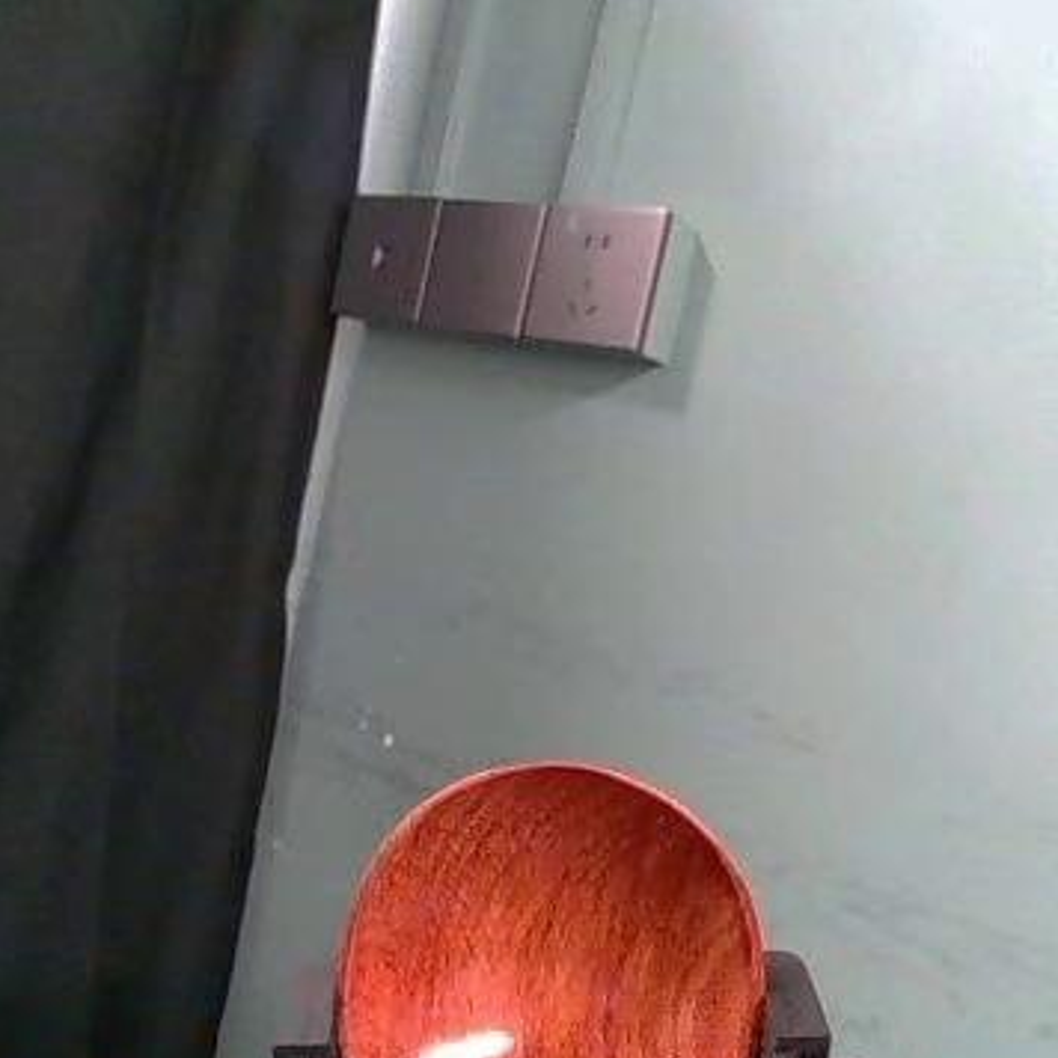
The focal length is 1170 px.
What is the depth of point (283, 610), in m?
0.889
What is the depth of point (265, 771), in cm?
90.2
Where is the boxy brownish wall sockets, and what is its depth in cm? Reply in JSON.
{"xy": [482, 268], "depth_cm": 75.3}
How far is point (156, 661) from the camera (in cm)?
86.1
